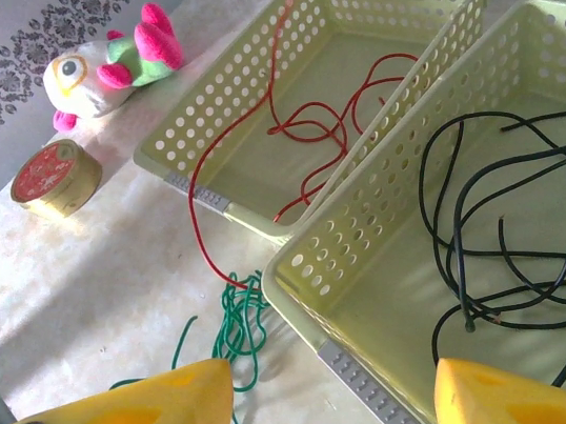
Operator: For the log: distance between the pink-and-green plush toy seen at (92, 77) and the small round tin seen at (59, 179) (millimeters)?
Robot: approx 148 mm
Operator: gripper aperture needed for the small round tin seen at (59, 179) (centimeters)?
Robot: 9.1 cm
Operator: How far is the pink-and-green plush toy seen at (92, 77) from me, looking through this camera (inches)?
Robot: Around 20.8 in.
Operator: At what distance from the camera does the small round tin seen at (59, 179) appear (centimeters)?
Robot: It's 47.4 cm away.
